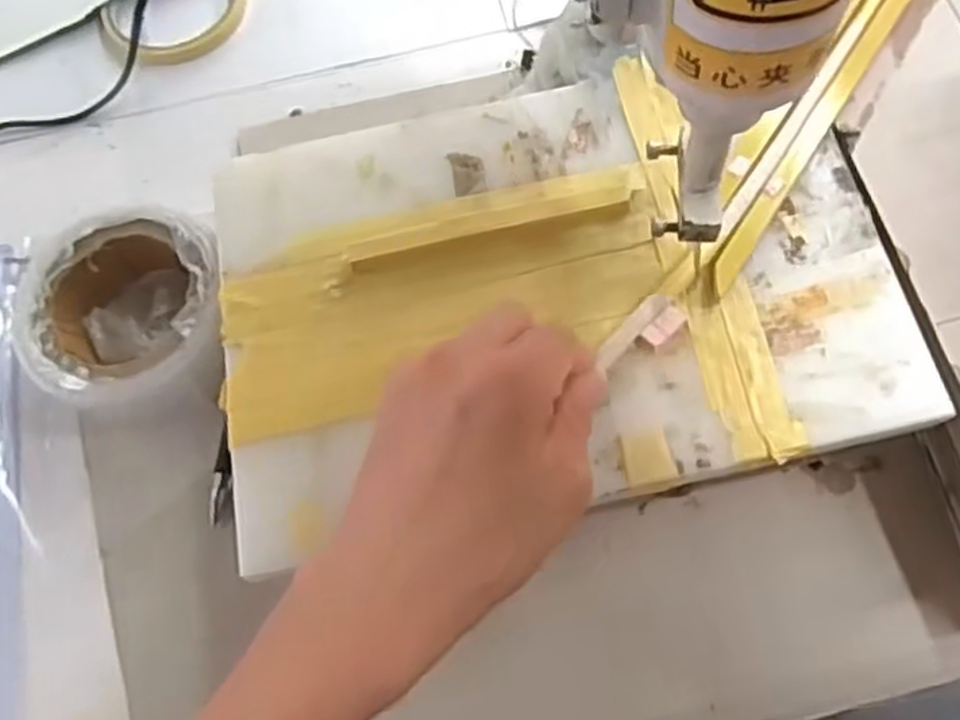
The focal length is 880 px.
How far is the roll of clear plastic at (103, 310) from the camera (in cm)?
44.6
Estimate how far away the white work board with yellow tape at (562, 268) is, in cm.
39.5
